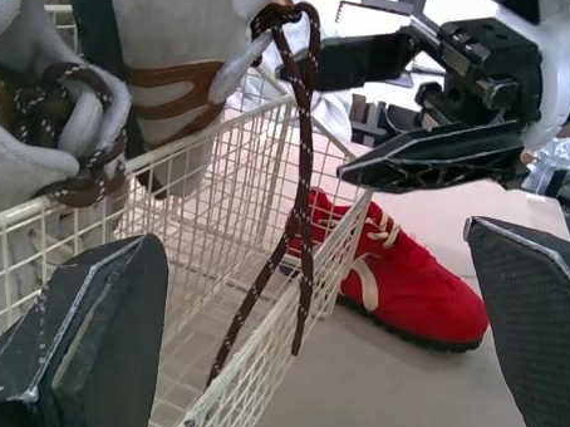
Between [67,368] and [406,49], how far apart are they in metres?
0.235

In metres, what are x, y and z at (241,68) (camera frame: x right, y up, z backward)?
(-0.016, 0.054, -0.185)

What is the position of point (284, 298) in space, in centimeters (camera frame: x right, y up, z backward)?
(0.0, -3.5, -20.4)

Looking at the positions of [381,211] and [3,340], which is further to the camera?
[381,211]

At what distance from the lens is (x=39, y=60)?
141 mm

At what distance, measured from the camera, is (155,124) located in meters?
0.198

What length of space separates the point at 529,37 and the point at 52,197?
21.1cm

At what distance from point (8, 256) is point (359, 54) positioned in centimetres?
18.0

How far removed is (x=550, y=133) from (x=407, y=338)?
174mm

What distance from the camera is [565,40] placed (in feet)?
0.732

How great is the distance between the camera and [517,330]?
85 mm

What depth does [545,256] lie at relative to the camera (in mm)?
76

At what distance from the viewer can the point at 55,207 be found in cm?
14.6

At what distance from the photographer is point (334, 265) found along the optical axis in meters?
0.315

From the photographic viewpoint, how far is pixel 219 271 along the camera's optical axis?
0.384m

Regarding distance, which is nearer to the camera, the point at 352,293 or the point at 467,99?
the point at 467,99

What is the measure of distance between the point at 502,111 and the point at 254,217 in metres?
0.193

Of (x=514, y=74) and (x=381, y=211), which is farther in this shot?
(x=381, y=211)

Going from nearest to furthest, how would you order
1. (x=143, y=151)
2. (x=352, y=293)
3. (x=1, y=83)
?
(x=1, y=83), (x=143, y=151), (x=352, y=293)

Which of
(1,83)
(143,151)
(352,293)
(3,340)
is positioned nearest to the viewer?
(3,340)

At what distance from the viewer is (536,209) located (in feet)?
2.169

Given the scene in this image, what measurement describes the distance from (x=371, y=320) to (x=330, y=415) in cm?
10.6

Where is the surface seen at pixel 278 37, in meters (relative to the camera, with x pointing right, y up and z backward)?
(-0.002, 0.068, -0.190)
